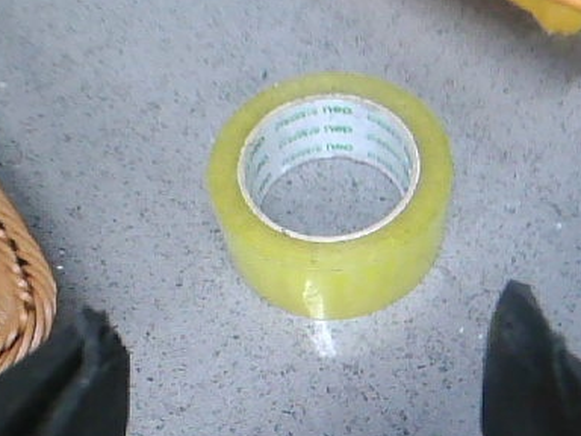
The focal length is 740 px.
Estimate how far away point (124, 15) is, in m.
0.462
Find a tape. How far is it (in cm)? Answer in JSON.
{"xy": [327, 115], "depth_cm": 36.5}
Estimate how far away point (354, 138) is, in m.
0.377
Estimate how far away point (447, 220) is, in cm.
36.9
